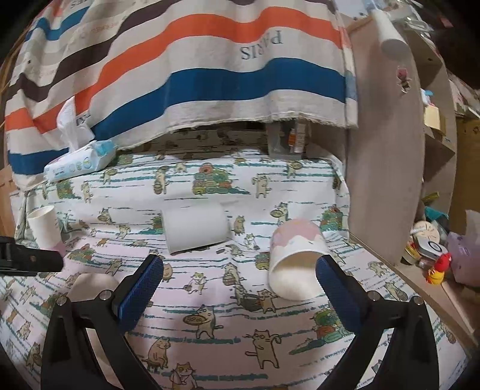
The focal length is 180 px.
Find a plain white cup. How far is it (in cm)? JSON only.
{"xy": [196, 229], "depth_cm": 29.7}
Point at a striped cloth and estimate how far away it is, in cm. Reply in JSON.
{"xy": [210, 75], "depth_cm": 27.1}
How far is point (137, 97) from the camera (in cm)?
31.1
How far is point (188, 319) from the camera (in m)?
0.175
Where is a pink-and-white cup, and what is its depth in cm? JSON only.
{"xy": [295, 259], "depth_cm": 23.7}
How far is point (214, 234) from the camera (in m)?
0.315
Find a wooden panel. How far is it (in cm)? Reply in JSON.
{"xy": [387, 168], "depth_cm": 25.0}
